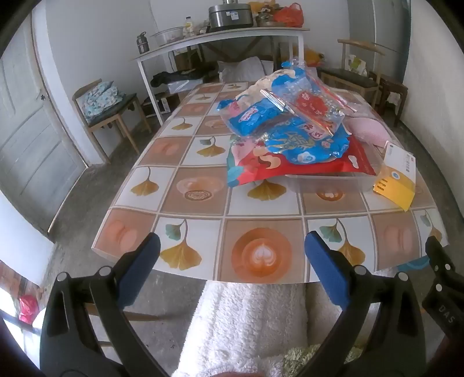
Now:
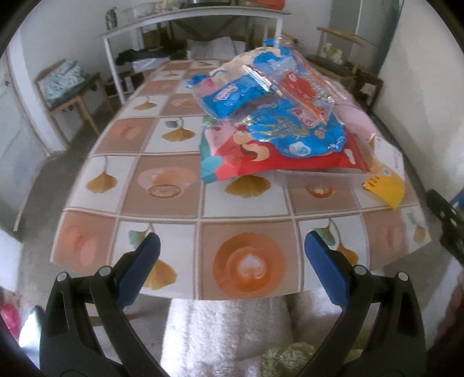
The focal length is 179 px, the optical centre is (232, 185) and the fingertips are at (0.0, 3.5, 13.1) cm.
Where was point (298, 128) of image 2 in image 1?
[306, 140]
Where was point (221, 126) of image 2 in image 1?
[244, 142]
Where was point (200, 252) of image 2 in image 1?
[222, 242]
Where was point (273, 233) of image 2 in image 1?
[283, 229]
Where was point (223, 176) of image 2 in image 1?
[243, 181]
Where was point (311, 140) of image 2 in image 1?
[316, 150]
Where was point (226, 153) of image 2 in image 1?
[247, 164]
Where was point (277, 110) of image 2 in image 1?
[290, 126]
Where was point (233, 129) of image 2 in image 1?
[254, 145]
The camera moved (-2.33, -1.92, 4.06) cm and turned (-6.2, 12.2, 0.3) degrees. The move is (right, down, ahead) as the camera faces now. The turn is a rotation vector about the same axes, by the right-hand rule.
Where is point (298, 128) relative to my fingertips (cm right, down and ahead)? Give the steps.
Same point in image 1: (306, 140)
Lens distortion: small
With the camera's turn undone = (306, 140) rotated by (6.2, -12.2, -0.3) degrees = (266, 122)
Shift in x = 266 - 298 = -32 px
Pixels from centre = 266 - 232 = 34 px
Depth = (focal length × move right - pixels from centre × move ahead) / shift = (179 × (-2.33) - 34 × 4.06) / (-32) = (-417.07 - 138.04) / (-32) = -555.11 / (-32) = 17.3 cm
Right of the camera ≈ 7.0 cm
Down from the camera ≈ -6.0 cm
Offset = (right, down, depth) - fingertips = (7.0, -6.0, 17.3) - (0.0, 3.5, 13.1) = (7.0, -9.5, 4.2) cm
Between the fingers? no
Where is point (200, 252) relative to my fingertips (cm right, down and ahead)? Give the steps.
Same point in image 1: (222, 242)
Lens distortion: too large to triangulate
Estimated depth ≈ 15.8 cm
Right of the camera ≈ -3.0 cm
Down from the camera ≈ 6.4 cm
Offset = (right, down, depth) - fingertips = (-3.0, 6.4, 15.8) - (0.0, 3.5, 13.1) = (-3.0, 2.9, 2.7) cm
Between the fingers? no
